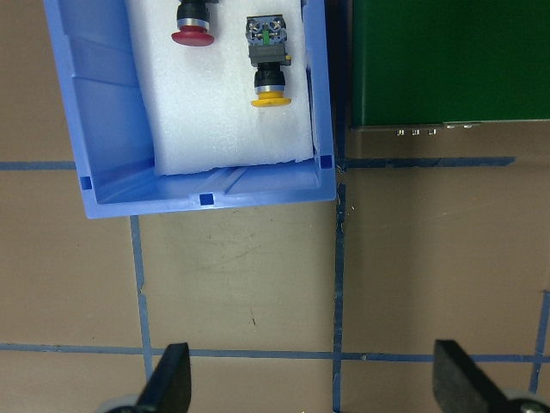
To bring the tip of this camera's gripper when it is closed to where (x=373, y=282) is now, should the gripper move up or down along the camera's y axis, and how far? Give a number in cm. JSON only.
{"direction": "down", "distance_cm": 3.0}

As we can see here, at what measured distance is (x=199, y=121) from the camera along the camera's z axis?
406 millimetres

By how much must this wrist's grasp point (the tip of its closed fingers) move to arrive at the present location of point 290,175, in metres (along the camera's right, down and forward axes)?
(-0.001, -0.087, 0.201)

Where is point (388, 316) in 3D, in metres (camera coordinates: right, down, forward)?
(0.133, 0.129, 0.475)

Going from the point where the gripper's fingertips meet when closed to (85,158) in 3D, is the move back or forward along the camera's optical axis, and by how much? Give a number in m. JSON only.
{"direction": "forward", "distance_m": 0.152}

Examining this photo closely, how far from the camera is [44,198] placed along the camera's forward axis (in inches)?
18.45

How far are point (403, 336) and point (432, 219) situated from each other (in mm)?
148

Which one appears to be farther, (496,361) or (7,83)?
(496,361)

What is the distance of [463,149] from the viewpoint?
426mm

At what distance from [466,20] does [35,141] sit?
18.03 inches

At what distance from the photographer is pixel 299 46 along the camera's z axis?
385 mm

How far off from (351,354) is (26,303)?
16.28 inches

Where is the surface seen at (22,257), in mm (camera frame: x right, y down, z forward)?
(-313, 61, 488)

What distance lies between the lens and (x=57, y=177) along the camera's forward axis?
46.2 centimetres

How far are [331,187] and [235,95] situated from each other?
0.159m

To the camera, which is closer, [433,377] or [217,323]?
[433,377]

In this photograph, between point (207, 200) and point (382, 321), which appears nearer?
point (207, 200)

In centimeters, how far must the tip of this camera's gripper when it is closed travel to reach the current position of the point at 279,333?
34.4

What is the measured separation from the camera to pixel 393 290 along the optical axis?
0.468 m

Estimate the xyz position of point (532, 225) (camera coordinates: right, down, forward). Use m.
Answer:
(0.282, 0.020, 0.440)

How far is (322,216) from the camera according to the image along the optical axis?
1.485 ft

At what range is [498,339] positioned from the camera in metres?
0.474

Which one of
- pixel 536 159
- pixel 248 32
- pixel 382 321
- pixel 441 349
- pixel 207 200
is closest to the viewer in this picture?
pixel 441 349

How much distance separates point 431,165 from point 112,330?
1.419 ft

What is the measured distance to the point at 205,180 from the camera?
38.0 centimetres

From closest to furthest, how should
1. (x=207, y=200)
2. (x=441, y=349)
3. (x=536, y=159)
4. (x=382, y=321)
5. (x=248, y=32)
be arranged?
(x=441, y=349) → (x=207, y=200) → (x=248, y=32) → (x=536, y=159) → (x=382, y=321)

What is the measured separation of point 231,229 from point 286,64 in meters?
0.193
